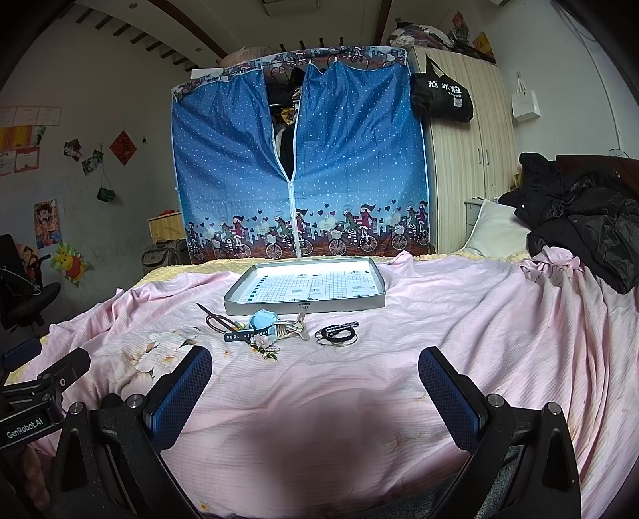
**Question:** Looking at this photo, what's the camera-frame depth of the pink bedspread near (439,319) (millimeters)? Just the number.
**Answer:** 401

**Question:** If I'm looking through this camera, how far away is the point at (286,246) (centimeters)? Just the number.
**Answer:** 140

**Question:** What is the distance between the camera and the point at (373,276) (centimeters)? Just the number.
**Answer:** 63

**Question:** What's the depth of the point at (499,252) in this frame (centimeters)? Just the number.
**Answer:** 75

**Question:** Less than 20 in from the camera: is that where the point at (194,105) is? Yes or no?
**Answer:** no

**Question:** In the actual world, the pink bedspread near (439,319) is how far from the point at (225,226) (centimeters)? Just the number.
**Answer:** 132

